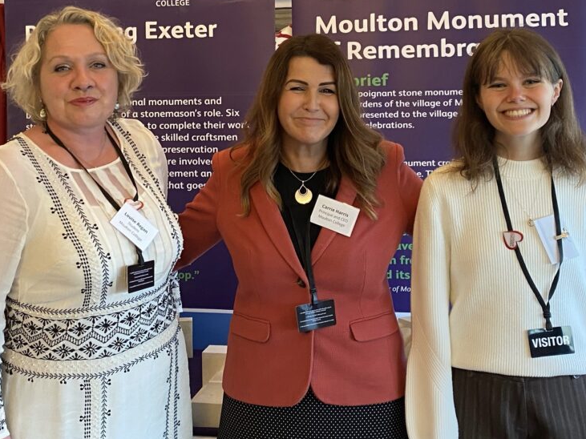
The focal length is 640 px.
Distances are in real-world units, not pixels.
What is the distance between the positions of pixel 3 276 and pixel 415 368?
0.86m

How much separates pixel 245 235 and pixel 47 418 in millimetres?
556

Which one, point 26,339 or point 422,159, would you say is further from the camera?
point 422,159

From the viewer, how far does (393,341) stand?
1428mm

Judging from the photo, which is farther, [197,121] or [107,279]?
[197,121]

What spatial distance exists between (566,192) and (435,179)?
0.26 meters

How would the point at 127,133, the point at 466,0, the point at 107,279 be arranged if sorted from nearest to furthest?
the point at 107,279
the point at 127,133
the point at 466,0

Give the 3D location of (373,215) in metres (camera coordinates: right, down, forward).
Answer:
(0.18, -0.01, 1.41)

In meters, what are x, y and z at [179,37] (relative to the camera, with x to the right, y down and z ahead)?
(-0.49, -0.79, 2.82)

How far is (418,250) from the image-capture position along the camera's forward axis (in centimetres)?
134

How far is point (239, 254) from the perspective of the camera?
1.45 metres

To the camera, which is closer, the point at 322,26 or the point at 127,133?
the point at 127,133

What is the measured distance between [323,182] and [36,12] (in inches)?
80.5

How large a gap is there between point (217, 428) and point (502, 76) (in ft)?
3.83

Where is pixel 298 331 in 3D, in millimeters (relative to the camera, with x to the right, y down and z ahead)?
(13, 241, 1382)

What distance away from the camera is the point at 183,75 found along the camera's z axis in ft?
9.37

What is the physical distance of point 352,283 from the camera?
1.39 metres

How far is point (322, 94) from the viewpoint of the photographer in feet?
4.64

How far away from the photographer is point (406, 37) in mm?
2665

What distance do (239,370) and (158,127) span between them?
1.73 m

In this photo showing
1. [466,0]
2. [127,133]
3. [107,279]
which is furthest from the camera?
[466,0]

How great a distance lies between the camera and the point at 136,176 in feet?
4.87

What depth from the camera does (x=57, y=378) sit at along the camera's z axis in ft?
4.36
